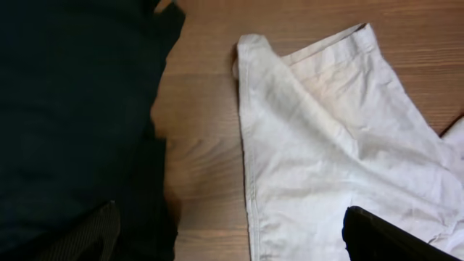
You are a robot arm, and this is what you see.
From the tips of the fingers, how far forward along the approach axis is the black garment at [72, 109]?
0.200m
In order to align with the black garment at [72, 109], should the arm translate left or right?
left
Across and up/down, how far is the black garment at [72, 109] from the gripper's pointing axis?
left by 0.197m, then down by 0.030m
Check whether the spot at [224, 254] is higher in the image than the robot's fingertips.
no
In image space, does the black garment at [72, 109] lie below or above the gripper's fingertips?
above
